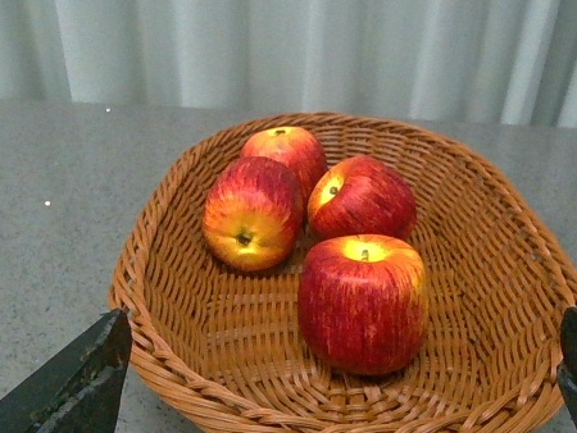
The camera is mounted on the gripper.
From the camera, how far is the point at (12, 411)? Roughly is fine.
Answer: Around 7 cm.
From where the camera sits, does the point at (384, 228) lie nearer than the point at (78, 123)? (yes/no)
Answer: Yes.
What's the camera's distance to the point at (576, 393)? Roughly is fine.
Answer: Around 9 cm.
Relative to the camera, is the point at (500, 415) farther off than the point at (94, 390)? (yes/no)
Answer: Yes.
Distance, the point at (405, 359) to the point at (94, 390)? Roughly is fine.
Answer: Around 20 cm.
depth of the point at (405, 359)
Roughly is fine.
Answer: Around 25 cm.
